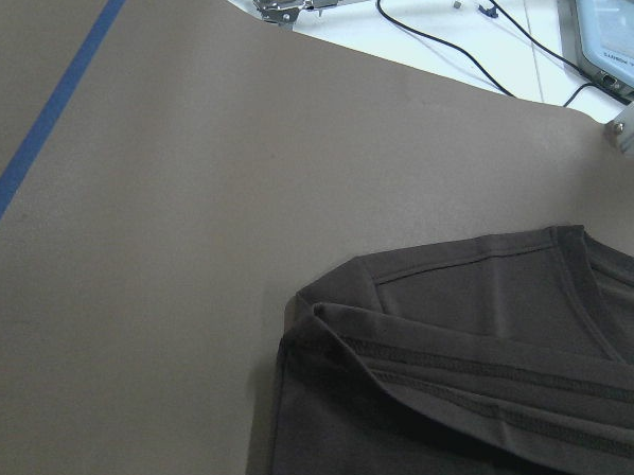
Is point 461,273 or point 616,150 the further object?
point 616,150

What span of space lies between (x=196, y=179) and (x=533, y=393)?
20.7 cm

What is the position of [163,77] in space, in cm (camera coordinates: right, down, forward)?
(-9.2, -9.6, 29.5)

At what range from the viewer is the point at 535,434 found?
24.0 centimetres

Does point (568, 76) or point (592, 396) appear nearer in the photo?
point (592, 396)

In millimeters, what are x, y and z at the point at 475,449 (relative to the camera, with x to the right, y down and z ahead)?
(73, 98, 228)

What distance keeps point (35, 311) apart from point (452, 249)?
214 millimetres

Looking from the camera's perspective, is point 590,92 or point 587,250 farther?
point 590,92

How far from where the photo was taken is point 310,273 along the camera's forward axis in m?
0.254

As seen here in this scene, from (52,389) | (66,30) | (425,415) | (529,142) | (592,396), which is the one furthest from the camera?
(529,142)

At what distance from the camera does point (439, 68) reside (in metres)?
0.542

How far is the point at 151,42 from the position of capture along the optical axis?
0.307m

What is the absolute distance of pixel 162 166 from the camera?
264 millimetres

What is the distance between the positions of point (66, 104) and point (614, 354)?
0.334m

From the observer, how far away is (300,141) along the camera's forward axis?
0.297 metres

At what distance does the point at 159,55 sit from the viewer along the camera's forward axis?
0.996 ft

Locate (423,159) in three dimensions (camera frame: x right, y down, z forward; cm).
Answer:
(6.8, -5.0, 31.6)

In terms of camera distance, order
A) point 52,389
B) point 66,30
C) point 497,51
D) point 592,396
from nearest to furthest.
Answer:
point 52,389 → point 592,396 → point 66,30 → point 497,51

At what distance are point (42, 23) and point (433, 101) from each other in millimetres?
254

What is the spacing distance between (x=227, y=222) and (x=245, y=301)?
0.149 feet

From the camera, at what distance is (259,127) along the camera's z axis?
29.4cm

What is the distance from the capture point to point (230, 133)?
11.30 inches

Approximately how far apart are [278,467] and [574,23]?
0.671 metres
